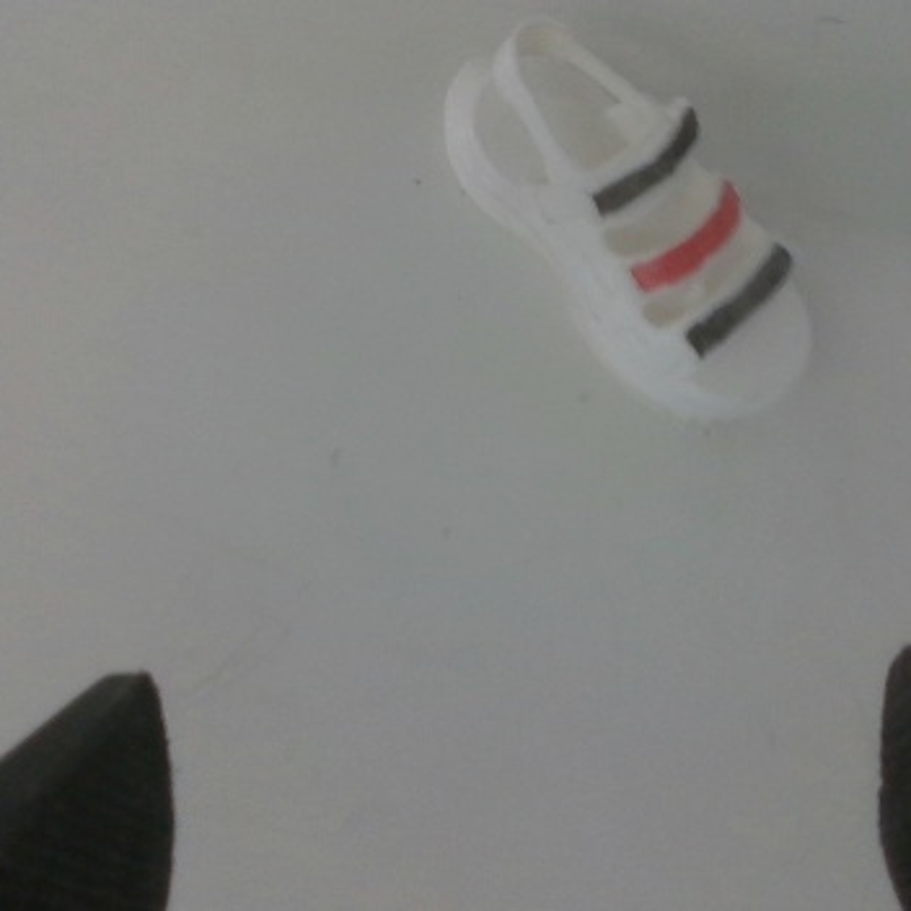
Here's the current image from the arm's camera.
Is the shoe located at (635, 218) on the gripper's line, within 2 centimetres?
nope

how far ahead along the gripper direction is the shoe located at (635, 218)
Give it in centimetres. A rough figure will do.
21 centimetres

